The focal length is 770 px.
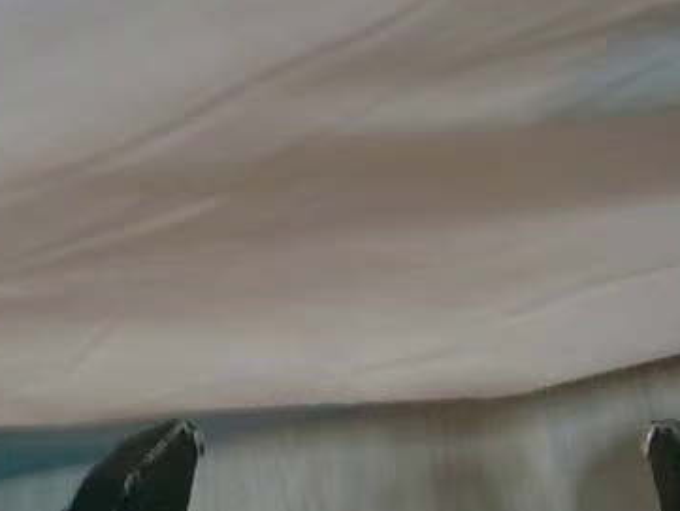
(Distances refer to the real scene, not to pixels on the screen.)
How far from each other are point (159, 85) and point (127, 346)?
142mm

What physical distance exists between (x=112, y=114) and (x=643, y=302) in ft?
0.630

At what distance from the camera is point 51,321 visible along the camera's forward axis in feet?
0.917

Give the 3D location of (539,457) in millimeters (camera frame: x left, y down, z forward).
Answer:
(-138, 140, 516)

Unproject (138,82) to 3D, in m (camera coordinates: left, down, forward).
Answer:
(0.044, -0.038, 0.174)

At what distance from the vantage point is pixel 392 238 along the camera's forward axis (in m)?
0.243

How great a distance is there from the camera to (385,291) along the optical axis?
0.264 m

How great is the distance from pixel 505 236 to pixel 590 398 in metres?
0.310

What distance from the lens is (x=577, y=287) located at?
266 millimetres

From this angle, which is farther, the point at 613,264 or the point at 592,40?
the point at 613,264

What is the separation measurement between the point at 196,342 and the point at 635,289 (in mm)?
160

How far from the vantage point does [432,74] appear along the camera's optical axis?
174 mm

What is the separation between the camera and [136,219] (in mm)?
222

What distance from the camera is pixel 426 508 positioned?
54.0 cm

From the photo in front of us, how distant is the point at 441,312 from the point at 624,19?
13.2 cm

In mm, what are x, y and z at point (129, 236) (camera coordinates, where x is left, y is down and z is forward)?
(62, -5, 232)

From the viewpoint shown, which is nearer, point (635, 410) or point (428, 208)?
point (428, 208)

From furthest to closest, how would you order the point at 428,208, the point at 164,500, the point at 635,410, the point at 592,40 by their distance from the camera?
the point at 635,410
the point at 428,208
the point at 592,40
the point at 164,500

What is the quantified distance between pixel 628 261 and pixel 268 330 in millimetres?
128

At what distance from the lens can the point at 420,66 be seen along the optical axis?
172mm

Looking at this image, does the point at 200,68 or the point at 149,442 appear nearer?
the point at 149,442

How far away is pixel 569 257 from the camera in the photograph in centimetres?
25.5

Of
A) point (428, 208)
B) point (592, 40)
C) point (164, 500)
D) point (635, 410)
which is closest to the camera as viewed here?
point (164, 500)
